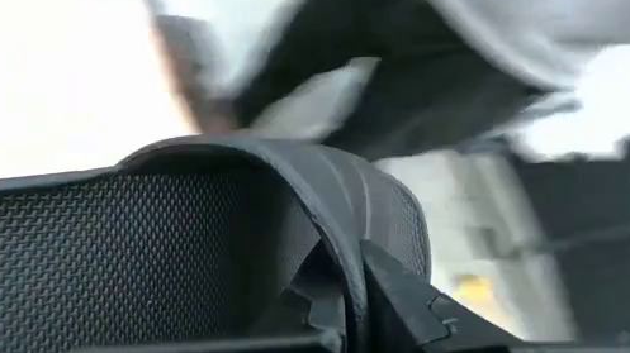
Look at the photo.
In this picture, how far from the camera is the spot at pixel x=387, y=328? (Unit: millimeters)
The camera is 72 mm from the spot at pixel x=387, y=328.

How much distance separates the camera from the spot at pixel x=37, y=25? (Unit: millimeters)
It's 321 mm away.

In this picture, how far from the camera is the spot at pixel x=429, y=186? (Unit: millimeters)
1813 mm, roughly.

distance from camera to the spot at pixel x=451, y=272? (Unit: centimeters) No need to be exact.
It's about 171 cm away.

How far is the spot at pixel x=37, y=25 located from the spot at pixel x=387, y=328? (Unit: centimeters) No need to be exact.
It's about 37 cm.

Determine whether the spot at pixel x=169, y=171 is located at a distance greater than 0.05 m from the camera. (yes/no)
yes

